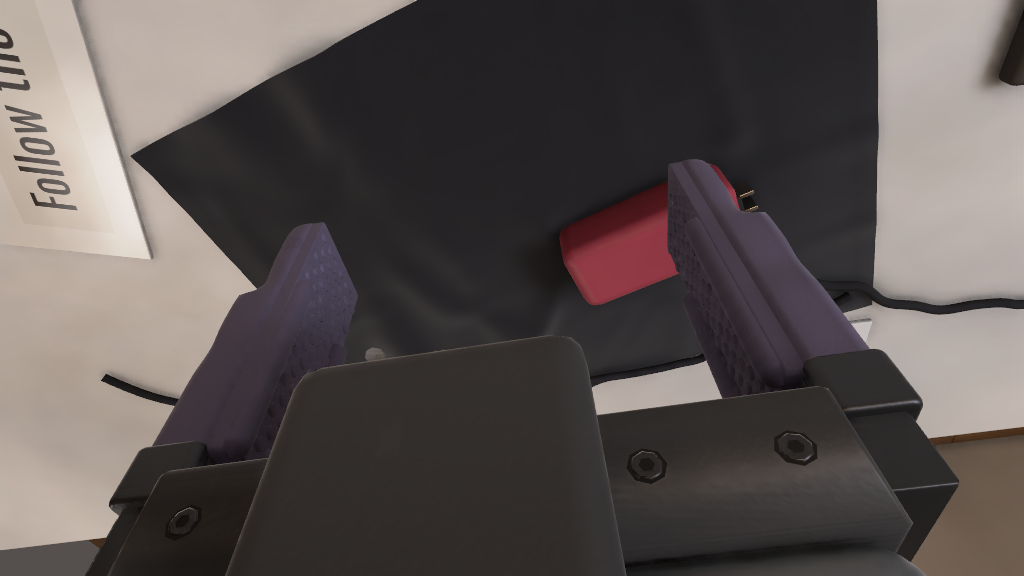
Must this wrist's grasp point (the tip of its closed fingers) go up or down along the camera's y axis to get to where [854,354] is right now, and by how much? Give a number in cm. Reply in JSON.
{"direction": "down", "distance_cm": 2.6}

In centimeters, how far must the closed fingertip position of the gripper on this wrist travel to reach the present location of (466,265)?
26.6

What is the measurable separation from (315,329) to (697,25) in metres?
0.29

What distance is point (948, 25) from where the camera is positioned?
1.063 ft

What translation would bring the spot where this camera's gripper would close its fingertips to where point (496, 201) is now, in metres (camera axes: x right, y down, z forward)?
(-0.008, -0.046, 0.231)

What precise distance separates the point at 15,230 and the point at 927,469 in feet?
1.71

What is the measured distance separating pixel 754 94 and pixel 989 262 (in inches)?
10.54

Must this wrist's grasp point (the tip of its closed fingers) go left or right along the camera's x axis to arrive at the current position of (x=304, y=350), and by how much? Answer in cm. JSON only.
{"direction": "left", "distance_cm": 4.6}

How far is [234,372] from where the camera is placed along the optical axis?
10.8cm

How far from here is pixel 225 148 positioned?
1.164ft

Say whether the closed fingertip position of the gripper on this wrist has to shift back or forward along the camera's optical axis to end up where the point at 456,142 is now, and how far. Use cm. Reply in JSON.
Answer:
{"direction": "forward", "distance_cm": 20.2}

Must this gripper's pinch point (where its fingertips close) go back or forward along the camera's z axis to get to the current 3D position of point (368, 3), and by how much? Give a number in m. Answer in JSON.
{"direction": "forward", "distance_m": 0.150}

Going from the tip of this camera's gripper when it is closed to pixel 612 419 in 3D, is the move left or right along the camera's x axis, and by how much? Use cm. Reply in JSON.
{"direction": "right", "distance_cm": 1.7}

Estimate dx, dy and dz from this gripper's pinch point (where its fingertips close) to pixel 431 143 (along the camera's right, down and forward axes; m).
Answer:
(-0.050, -0.080, 0.202)

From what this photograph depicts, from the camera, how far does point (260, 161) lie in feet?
1.19

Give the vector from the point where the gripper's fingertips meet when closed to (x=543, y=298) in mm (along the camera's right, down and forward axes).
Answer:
(29, 24, 287)

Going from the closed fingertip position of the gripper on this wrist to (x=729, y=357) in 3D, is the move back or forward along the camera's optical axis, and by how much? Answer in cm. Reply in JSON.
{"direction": "back", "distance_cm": 4.4}

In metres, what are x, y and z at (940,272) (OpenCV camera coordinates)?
(0.348, -0.013, 0.442)

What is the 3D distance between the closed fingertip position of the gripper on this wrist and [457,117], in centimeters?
21.6

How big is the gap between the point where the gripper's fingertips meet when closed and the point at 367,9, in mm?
223
